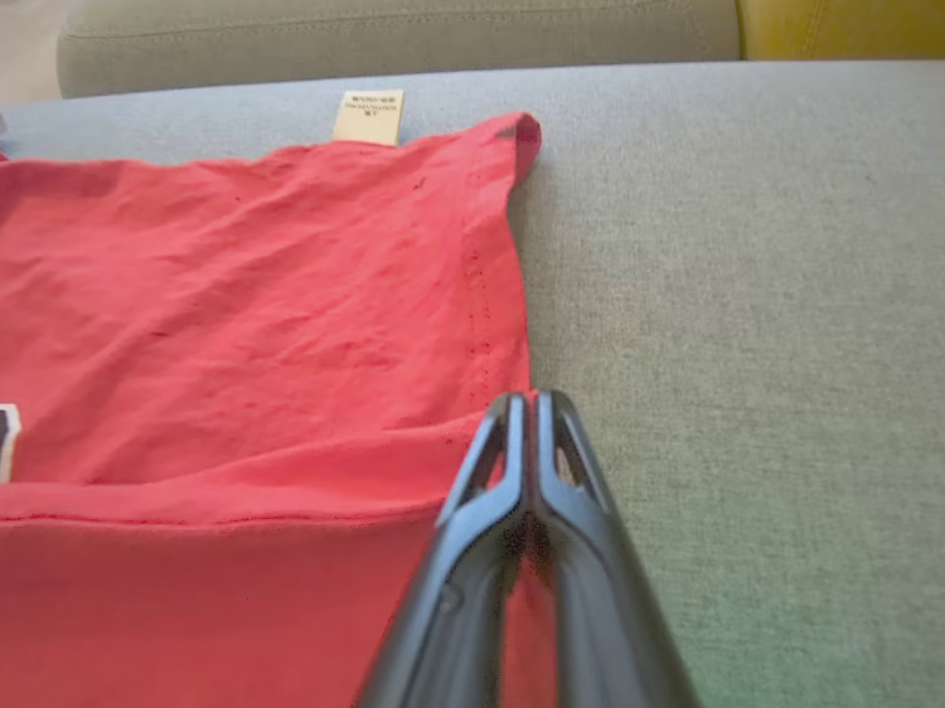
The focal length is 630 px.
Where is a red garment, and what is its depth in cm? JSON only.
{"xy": [198, 345], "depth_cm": 18.5}
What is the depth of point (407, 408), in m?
0.164
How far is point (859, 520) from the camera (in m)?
0.156
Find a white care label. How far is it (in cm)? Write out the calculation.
Pixel: (372, 108)
Opposite edges: (338, 112), (401, 118)
Size in the image = √((401 − 338)² + (118 − 112)²) = 63 px
Physical size ≈ 3.0 cm
Depth = focal length × physical size / size in the image = 630 × 3.0 / 63 = 30.0 cm
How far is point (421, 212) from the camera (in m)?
0.214
